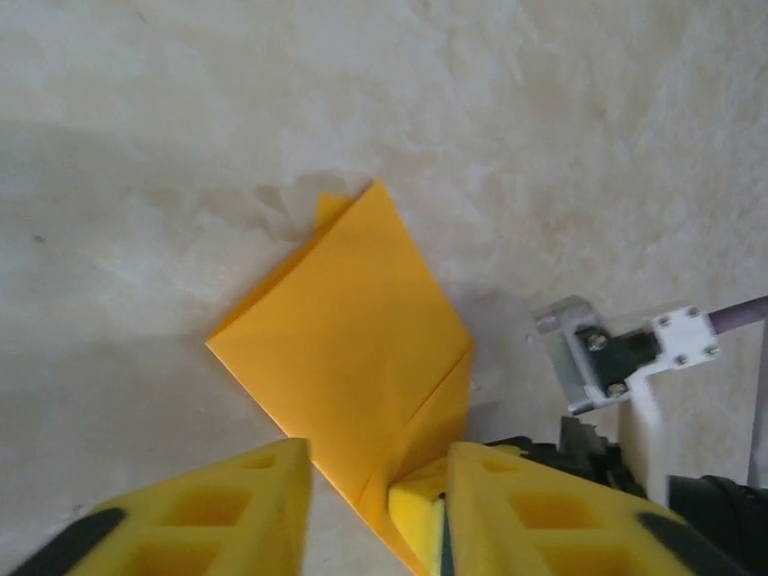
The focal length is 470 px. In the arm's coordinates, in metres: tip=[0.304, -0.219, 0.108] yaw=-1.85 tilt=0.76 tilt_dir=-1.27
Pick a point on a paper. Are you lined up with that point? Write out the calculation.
Paper: pixel (348, 345)
Going straight down, the gripper lands at: (217, 374)
Offset right in the image ≈ 0.050 m
Offset up in the image ≈ 0.007 m
Image right, in the arm's axes = (cos(yaw), sin(yaw)) = (cos(-1.85), sin(-1.85)) = (-0.276, -0.961)
Image up, in the arm's axes = (-sin(yaw), cos(yaw)) = (0.961, -0.276)
Move = offset right × image right + offset up × image up = 0.050 × (-0.276, -0.961) + 0.007 × (0.961, -0.276) = (-0.007, -0.050) m
New position = tip + move = (0.304, -0.219) + (-0.007, -0.050) = (0.297, -0.269) m
Length of the move = √((-0.007)² + (-0.050)²) = 0.050 m
Lined up (within 0.02 m)? 0.050 ≥ 0.02, so no
